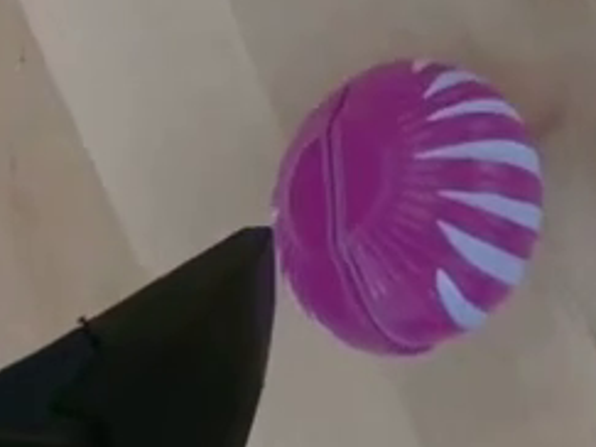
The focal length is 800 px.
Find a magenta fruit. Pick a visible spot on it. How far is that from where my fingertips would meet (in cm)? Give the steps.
Where the fingertips would meet: at (477, 256), depth ≈ 10.9 cm
Magenta fruit: at (410, 239), depth ≈ 13.4 cm
Ahead = object depth - fingertip depth = 13.4 - 10.9 = 2.5 cm
Right of the fingertips ≈ -0.9 cm
Down from the fingertips ≈ 0.1 cm
Total distance = √(ahead² + right² + down²) = √(2.5² + (-0.9)² + 0.1²) = 2.7 cm
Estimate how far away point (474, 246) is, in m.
0.13
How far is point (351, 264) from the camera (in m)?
0.14
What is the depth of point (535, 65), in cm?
17.3
